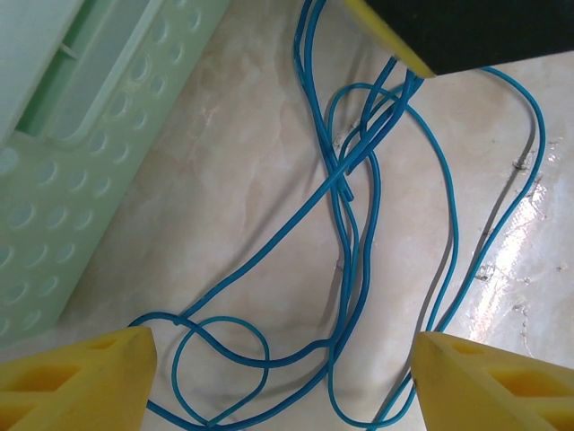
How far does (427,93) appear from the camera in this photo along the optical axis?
146mm

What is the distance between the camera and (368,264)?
143 mm

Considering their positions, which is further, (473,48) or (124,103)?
(124,103)

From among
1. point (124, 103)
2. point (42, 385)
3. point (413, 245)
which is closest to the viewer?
point (42, 385)

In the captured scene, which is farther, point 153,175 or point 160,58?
point 153,175

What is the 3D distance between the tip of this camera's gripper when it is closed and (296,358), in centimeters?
5.5

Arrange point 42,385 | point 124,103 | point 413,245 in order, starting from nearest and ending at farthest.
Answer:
point 42,385, point 124,103, point 413,245

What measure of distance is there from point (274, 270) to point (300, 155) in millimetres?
50

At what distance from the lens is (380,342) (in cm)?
14.2

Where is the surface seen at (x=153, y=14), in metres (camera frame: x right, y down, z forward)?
(-0.041, -0.066, 0.113)

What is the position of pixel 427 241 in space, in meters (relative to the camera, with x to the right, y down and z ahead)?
(0.059, 0.010, 0.142)

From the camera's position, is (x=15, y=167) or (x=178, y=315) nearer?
(x=15, y=167)

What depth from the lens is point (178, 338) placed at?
152 millimetres

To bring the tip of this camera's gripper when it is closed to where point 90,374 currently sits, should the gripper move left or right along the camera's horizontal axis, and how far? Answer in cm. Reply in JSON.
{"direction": "left", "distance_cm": 3.8}

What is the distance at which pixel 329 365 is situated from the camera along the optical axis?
0.142 m

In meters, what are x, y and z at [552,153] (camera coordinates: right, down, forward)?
(0.108, -0.026, 0.138)

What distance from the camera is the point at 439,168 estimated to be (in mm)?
144

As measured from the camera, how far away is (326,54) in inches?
6.02

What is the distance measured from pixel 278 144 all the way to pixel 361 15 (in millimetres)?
69

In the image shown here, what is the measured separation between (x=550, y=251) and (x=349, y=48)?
4.56 inches

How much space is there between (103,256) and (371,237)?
0.118 m

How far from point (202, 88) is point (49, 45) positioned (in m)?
0.086

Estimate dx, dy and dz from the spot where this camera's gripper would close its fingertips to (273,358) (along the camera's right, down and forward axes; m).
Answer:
(-0.004, 0.024, 0.053)

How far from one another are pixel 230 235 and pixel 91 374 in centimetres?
8.9

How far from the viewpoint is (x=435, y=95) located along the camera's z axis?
0.478ft

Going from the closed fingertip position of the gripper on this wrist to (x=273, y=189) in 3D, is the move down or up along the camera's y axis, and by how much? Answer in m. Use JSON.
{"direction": "up", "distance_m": 0.047}

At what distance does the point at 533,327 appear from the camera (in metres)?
0.135
